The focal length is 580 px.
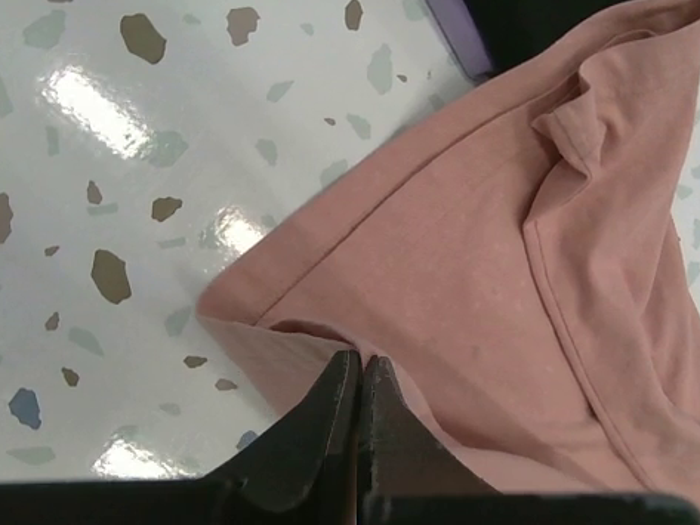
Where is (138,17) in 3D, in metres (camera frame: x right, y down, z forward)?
(-0.080, -0.093, 0.225)

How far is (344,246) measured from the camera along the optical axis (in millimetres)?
250

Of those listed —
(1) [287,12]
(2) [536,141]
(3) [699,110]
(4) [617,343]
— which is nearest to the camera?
(1) [287,12]

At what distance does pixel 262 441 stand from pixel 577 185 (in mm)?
229

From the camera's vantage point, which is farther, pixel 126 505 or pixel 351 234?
pixel 351 234

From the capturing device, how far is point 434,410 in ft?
0.900

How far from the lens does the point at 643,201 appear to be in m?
0.282

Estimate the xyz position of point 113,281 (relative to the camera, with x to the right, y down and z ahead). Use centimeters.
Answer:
(-9.0, 0.7, 22.6)

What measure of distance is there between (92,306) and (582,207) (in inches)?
8.90

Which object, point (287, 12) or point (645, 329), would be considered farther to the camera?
point (645, 329)

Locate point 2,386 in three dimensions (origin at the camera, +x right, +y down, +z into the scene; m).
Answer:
(-0.125, 0.045, 0.215)

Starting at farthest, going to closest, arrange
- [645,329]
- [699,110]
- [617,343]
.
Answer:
[699,110] > [645,329] > [617,343]

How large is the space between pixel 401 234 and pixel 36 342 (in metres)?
0.150

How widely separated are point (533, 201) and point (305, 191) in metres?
0.114

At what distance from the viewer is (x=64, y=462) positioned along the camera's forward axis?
0.223 metres

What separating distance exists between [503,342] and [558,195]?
0.252 ft

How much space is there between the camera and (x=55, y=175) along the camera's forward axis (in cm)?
21.7

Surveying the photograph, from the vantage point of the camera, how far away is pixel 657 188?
0.282 meters

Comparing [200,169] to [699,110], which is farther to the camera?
[699,110]

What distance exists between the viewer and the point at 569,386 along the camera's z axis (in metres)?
0.299

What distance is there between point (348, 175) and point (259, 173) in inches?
1.50

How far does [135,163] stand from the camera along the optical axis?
227mm

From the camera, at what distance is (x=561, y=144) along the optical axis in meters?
0.266
